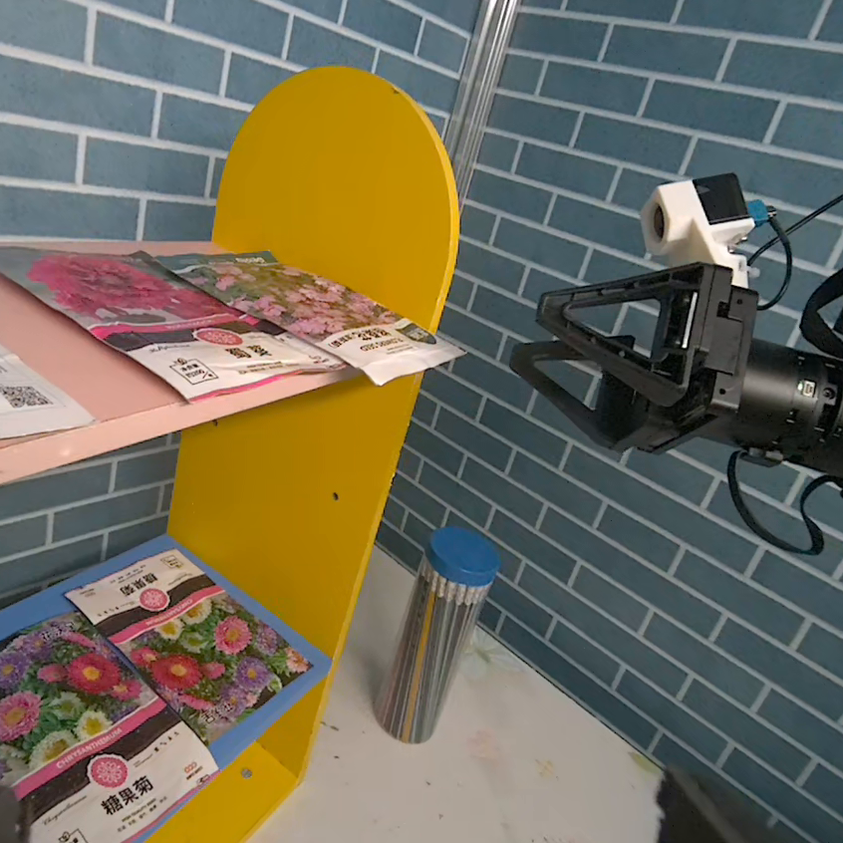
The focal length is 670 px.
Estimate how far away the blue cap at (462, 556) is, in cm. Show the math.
Real size ~ 6.6 cm
Edge pixels: (429, 545), (498, 568)
Size in the image = sqrt((498 - 429)**2 + (568 - 545)**2) = 73 px
Distance from the camera = focal length * real size / size in the image = 670 * 6.6 / 73 = 60.6 cm
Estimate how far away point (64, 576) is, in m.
0.684
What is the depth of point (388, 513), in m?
1.005
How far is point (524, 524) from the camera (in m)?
0.862
